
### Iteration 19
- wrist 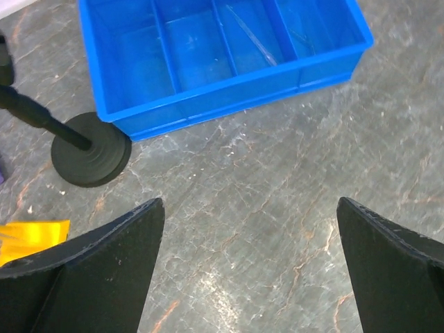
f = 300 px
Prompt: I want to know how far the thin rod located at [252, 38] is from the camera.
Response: Seen from the camera, the thin rod located at [252, 38] lies at a depth of 18.2 in.

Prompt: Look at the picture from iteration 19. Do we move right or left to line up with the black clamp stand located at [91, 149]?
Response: In the photo, the black clamp stand located at [91, 149] is found to the left of the gripper.


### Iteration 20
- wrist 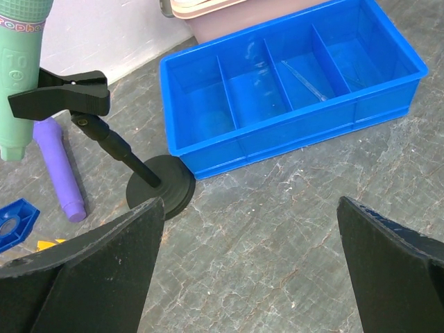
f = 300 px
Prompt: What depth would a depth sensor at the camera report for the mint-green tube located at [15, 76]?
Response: The estimated depth of the mint-green tube located at [15, 76] from the camera is 9.4 in.

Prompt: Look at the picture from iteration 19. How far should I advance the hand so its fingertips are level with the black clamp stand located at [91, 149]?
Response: The remaining forward travel before the fingers are even with the black clamp stand located at [91, 149] is 7.8 in.

